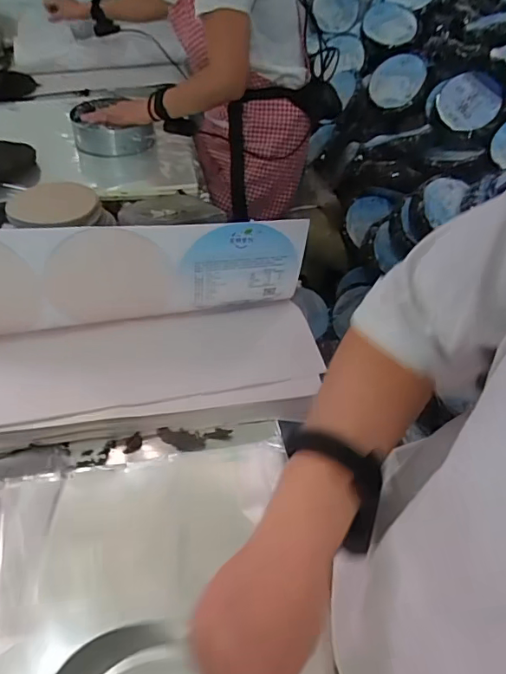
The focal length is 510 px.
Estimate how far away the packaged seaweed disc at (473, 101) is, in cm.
114.5
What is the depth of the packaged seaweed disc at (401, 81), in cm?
130.0
